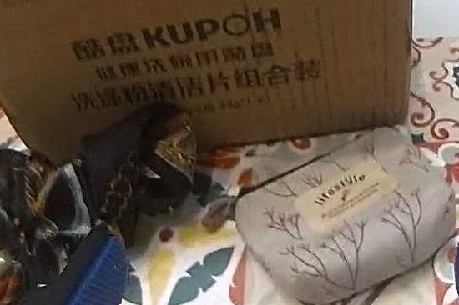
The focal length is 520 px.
The width across the grey fabric pouch works out to 9.7 cm.
